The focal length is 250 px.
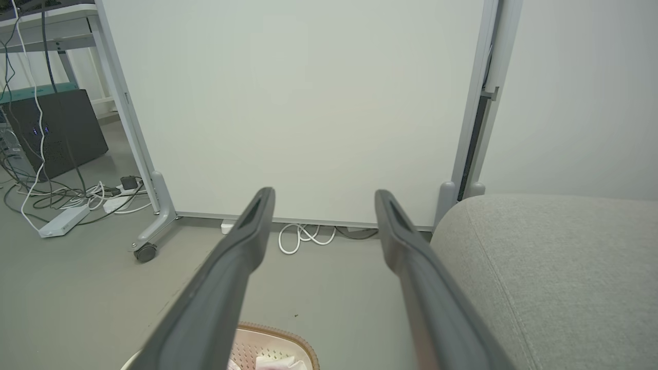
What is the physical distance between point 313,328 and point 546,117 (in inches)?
30.44

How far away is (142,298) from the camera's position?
0.69 m

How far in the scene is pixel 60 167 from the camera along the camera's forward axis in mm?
1502

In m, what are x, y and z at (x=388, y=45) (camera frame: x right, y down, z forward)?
(0.149, -0.327, 0.593)

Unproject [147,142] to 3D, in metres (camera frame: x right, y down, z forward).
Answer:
(-0.589, -0.136, 0.820)

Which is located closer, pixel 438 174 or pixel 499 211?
pixel 499 211

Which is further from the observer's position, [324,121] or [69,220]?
[69,220]

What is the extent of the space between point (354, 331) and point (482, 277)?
386 millimetres

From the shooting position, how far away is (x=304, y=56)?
632 mm

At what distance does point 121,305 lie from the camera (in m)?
0.67

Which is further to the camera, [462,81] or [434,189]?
[434,189]

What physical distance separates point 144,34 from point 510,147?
103.0 cm

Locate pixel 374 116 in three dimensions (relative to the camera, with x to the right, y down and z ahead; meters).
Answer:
(0.129, -0.179, 0.674)

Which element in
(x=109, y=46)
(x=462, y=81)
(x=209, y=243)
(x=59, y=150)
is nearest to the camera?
(x=462, y=81)

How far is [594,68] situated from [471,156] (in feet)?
1.06

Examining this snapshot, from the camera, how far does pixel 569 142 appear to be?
62.0cm

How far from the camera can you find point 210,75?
0.69 m

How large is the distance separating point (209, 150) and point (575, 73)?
3.250 ft

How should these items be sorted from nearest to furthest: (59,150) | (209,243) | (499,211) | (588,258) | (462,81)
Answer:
(588,258) → (499,211) → (462,81) → (209,243) → (59,150)

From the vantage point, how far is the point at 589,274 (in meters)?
0.26

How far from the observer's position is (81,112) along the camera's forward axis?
165.2cm

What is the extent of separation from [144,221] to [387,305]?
1.01 metres

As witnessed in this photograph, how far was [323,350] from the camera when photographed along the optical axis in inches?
21.88
